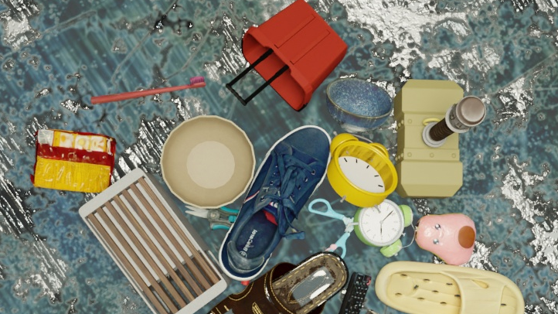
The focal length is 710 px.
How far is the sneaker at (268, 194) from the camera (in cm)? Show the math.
Opposite edges: (317, 126), (242, 281)
Physical span across the view ≈ 27.4 cm
Apparent span = √((317 - 242)² + (281 - 126)²) = 172 px
Depth = focal length · physical span / apparent span = 710 · 27.4 / 172 = 113.1 cm
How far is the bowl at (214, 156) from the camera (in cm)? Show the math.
Opposite edges: (160, 161), (256, 161)
Physical span across the view ≈ 15.8 cm
Apparent span = 256 - 160 = 96 px
Depth = focal length · physical span / apparent span = 710 · 15.8 / 96 = 116.9 cm
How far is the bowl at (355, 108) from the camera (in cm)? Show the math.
Opposite edges: (326, 104), (392, 104)
Physical span across the view ≈ 11.0 cm
Apparent span = 392 - 326 = 66 px
Depth = focal length · physical span / apparent span = 710 · 11.0 / 66 = 118.3 cm
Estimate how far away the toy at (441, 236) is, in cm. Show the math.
Opposite edges: (414, 239), (475, 239)
Physical span across the view ≈ 10.3 cm
Apparent span = 475 - 414 = 61 px
Depth = focal length · physical span / apparent span = 710 · 10.3 / 61 = 119.9 cm
